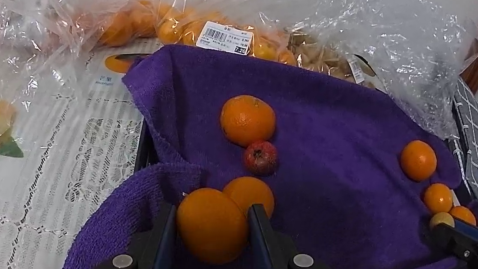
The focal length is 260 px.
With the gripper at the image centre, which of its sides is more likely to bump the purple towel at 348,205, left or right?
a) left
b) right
b
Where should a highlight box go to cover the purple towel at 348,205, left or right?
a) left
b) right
b
